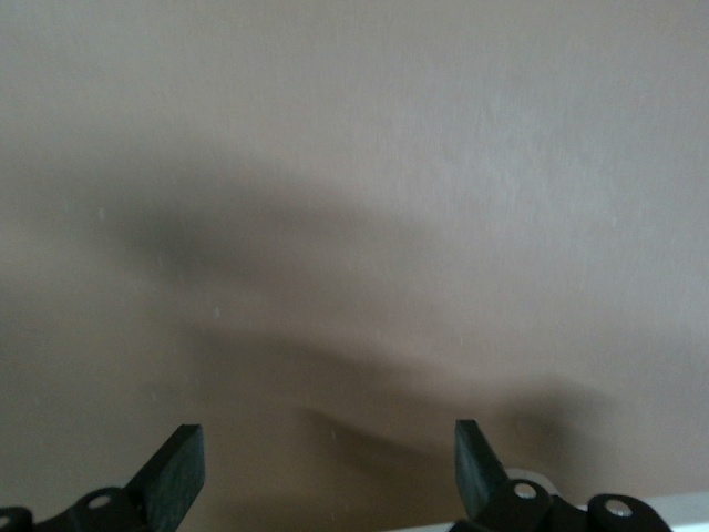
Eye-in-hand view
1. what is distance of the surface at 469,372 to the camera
Roughly 193 millimeters.
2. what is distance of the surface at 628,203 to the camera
Roughly 176 millimeters.
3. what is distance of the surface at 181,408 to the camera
Roughly 198 millimeters.
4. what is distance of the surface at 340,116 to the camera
Roughly 169 millimeters.
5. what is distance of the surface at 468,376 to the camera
Roughly 193 millimeters.
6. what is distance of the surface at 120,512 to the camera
Roughly 100 millimeters.
